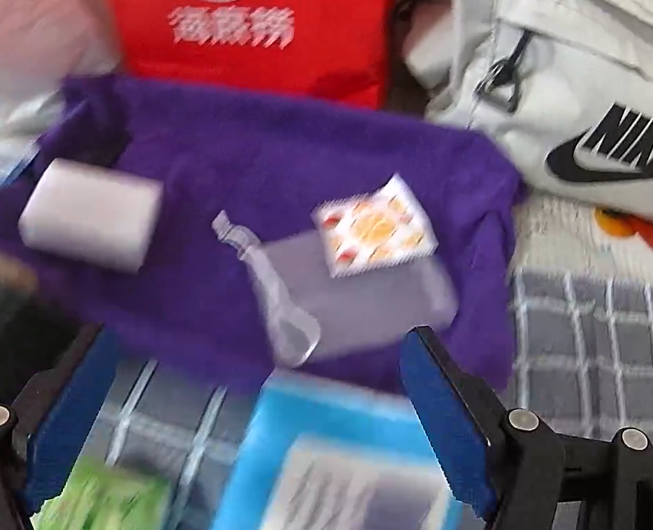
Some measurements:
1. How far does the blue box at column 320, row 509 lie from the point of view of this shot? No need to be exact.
14 centimetres
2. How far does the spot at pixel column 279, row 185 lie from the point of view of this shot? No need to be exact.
30 centimetres
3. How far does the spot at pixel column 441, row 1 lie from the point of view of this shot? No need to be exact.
28 centimetres
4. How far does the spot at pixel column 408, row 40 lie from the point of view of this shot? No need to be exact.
30 centimetres
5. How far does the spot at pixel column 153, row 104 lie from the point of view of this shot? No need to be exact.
33 centimetres
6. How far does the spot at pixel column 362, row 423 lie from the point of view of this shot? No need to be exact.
16 centimetres
